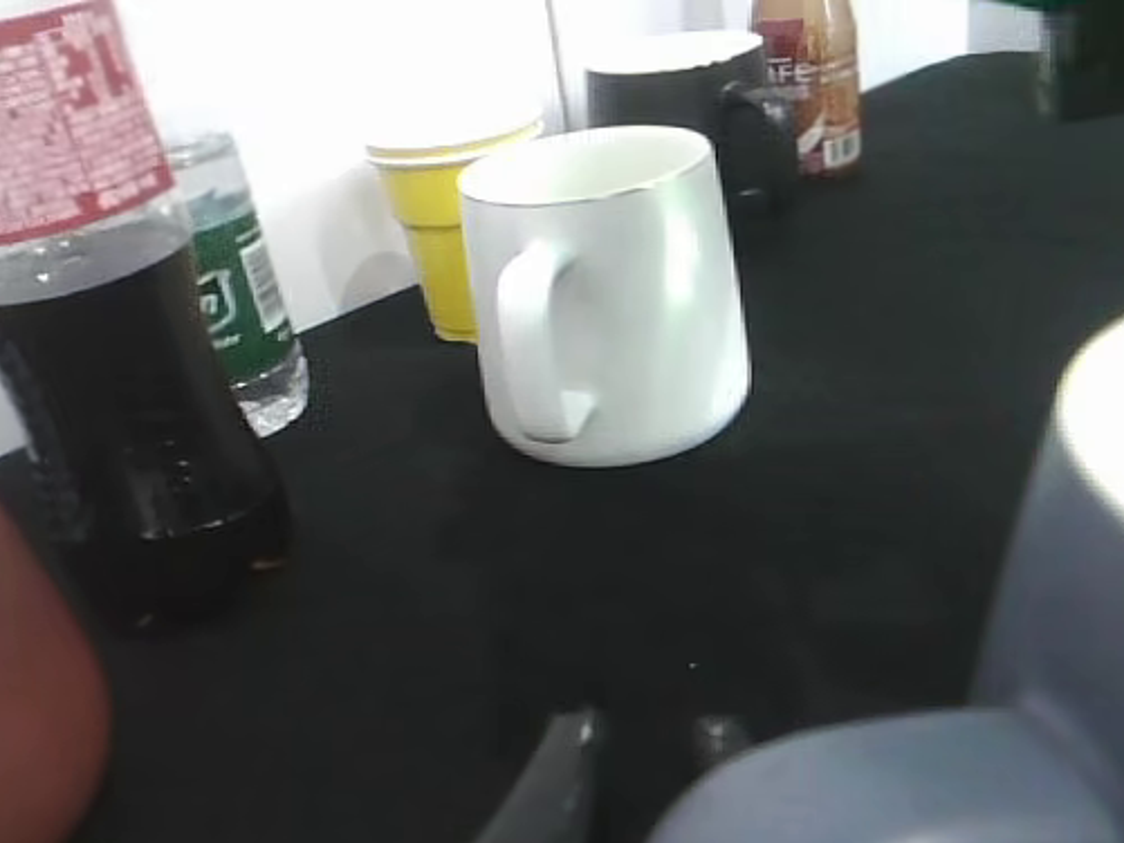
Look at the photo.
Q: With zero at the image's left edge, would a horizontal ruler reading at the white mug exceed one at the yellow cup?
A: yes
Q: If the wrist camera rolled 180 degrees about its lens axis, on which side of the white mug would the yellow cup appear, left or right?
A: right
